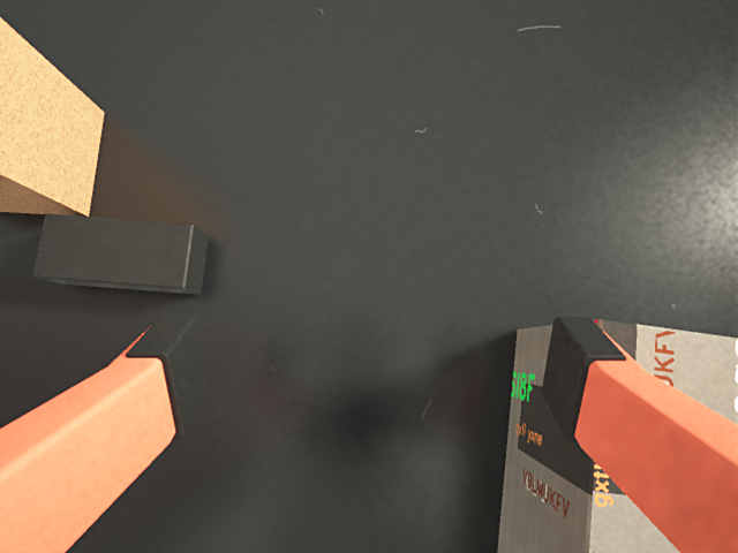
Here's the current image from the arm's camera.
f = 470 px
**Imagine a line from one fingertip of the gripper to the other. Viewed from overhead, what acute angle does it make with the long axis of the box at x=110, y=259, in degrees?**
~4 deg

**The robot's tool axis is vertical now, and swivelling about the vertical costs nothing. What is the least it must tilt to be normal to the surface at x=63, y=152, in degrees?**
~90 deg

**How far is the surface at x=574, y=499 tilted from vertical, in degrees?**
~0 deg

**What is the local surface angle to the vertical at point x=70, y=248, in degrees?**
~90 deg

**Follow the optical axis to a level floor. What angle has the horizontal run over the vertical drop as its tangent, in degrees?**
~9 deg

